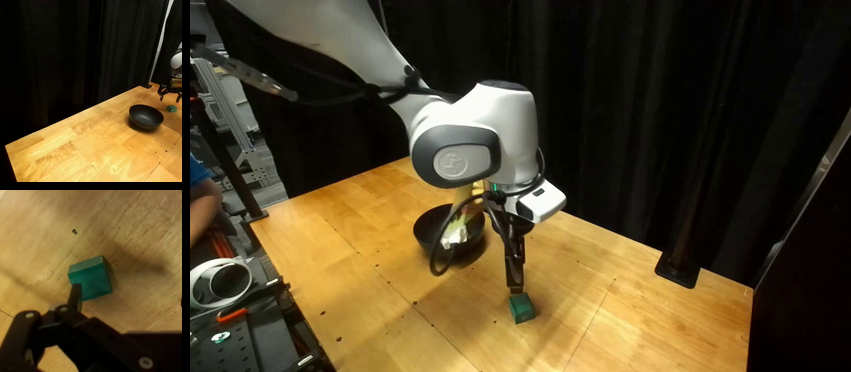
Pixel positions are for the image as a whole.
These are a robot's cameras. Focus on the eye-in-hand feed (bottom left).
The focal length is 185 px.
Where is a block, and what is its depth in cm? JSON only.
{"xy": [94, 278], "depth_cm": 19.1}
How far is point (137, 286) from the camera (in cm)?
22.8
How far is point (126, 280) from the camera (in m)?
0.226
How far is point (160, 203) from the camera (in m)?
0.195
